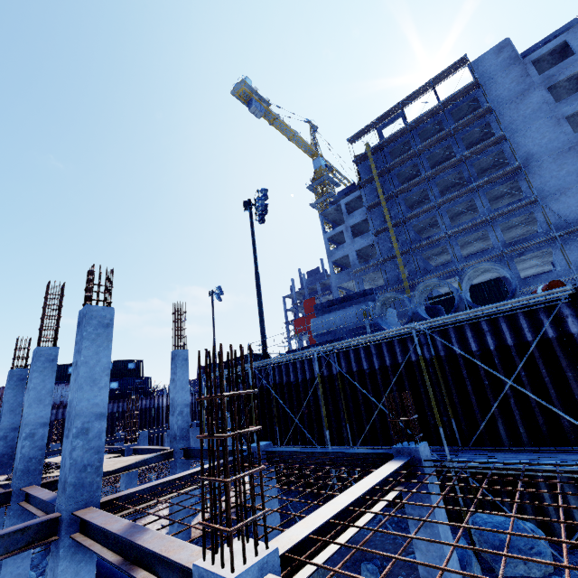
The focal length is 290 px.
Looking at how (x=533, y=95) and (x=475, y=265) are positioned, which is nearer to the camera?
(x=475, y=265)

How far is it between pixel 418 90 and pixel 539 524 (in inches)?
1751

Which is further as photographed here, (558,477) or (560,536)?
(560,536)

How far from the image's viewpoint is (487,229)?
30656mm

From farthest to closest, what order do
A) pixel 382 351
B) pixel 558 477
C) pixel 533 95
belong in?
pixel 533 95
pixel 382 351
pixel 558 477

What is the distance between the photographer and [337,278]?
1652 inches

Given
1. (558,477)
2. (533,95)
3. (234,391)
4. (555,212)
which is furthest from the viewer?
(533,95)

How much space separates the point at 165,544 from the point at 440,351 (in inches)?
376

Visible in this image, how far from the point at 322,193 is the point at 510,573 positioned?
197ft

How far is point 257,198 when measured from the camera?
1994 cm

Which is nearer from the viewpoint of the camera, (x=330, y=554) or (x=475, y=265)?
(x=330, y=554)

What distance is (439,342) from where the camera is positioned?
1027 cm

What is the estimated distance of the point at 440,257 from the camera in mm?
38031

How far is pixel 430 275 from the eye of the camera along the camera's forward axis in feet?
110

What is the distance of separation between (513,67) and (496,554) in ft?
149

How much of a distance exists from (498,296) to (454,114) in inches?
1011

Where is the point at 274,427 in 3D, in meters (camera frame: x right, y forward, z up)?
(-0.76, 14.70, -7.05)

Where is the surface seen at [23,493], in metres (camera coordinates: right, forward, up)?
(-7.77, 8.47, -5.99)

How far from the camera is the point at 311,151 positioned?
210 ft

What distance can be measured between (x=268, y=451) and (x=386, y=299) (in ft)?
25.6

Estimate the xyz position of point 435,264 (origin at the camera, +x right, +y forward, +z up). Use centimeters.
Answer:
(2033, 4003, 344)

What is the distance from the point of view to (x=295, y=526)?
12.1ft

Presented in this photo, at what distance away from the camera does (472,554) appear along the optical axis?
6781 millimetres
